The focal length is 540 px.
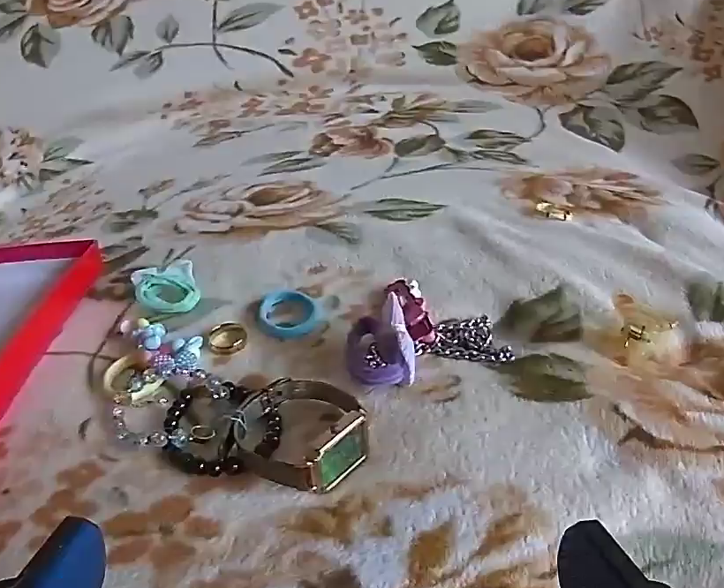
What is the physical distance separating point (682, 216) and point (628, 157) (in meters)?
0.159

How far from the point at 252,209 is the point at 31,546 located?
0.318 meters

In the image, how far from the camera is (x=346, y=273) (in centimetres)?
35.1

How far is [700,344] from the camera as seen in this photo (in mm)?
262

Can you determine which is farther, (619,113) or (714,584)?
(619,113)

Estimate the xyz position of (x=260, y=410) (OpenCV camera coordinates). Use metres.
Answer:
(-0.046, 0.053, 0.243)

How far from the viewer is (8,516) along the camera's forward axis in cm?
19.5

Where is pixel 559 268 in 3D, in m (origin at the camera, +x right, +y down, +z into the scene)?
(0.125, -0.018, 0.329)

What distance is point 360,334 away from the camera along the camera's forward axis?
27.7 centimetres

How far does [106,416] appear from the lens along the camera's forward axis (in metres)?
0.255

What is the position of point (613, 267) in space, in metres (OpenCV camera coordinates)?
(0.163, -0.021, 0.328)

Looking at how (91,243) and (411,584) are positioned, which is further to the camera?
(91,243)

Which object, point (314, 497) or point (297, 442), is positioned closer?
point (314, 497)

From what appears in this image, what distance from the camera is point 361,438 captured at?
0.217 m

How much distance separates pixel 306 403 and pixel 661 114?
55.1 centimetres

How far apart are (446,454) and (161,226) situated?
335 millimetres

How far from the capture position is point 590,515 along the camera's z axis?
178 mm

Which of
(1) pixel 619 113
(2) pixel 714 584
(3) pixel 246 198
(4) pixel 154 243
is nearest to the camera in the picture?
(2) pixel 714 584

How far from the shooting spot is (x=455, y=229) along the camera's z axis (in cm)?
38.6

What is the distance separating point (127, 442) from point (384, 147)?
40.6 centimetres

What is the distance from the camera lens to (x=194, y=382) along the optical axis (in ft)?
0.900

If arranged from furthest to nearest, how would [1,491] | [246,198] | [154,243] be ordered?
[246,198]
[154,243]
[1,491]

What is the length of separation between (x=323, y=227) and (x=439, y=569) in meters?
0.284
